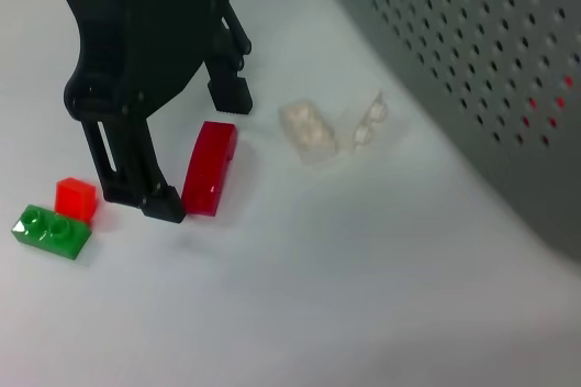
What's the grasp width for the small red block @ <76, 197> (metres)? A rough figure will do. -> Approximately 0.02 metres.
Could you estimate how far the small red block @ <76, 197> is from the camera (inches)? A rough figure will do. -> Around 12 inches.
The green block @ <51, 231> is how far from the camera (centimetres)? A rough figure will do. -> Estimated at 30 centimetres.
